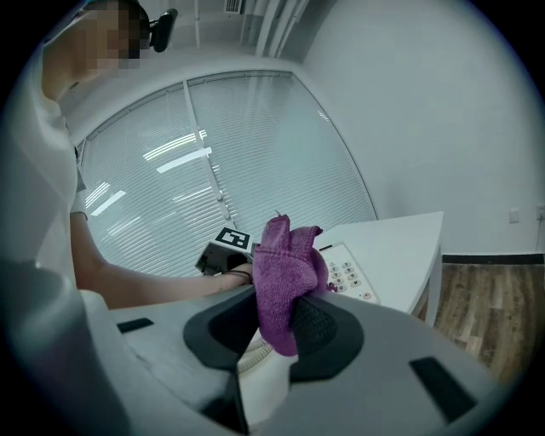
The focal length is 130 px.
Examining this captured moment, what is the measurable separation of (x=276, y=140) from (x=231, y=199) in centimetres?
51.6

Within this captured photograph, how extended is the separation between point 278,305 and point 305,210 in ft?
2.50

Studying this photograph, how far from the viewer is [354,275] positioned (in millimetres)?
225

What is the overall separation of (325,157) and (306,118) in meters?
0.39

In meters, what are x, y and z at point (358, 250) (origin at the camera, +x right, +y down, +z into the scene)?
(0.285, 0.113, 0.393)

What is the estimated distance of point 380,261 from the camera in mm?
277

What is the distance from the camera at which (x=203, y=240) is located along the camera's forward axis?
2.059ft

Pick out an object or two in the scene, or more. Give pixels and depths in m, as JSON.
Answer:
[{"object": "bunched purple cloth", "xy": [286, 269], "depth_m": 0.080}]

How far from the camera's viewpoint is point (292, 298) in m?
0.08

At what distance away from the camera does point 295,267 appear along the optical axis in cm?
8.0

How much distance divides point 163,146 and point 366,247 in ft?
3.91

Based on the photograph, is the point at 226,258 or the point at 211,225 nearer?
the point at 226,258

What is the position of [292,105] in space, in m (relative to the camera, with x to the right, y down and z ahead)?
(0.149, -0.983, 0.907)

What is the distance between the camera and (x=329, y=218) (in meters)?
0.85

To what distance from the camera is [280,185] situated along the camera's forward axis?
0.78 metres

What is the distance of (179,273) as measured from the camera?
0.57 m

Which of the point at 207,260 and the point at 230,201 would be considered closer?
the point at 207,260

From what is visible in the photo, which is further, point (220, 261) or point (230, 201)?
point (230, 201)
